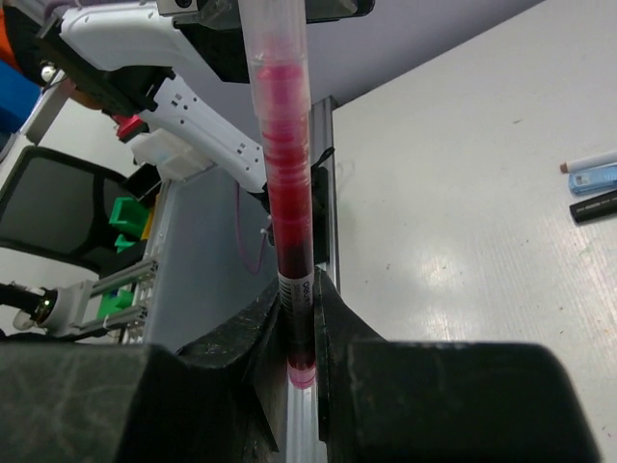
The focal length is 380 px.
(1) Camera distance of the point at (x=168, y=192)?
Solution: 106.7 centimeters.
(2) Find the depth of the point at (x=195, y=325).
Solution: 75.5 centimeters.
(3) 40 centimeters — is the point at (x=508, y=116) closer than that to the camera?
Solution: No.
